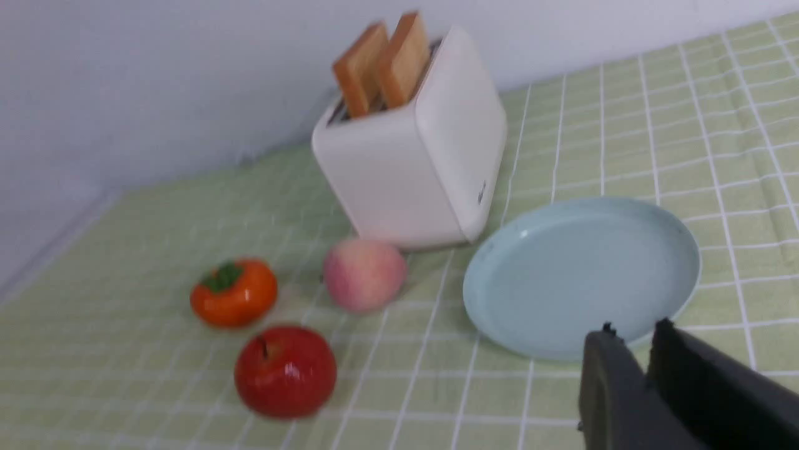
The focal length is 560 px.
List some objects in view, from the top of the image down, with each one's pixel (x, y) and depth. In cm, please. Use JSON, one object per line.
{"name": "brown bread slice", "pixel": [402, 65], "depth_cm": 48.6}
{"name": "brown bread slice", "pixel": [354, 72], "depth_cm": 48.6}
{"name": "white toaster", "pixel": [421, 173], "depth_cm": 49.5}
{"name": "pink peach", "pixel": [360, 275], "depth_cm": 50.6}
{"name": "light blue plate", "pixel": [552, 276], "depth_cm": 48.6}
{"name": "red apple", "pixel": [286, 372], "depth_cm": 43.5}

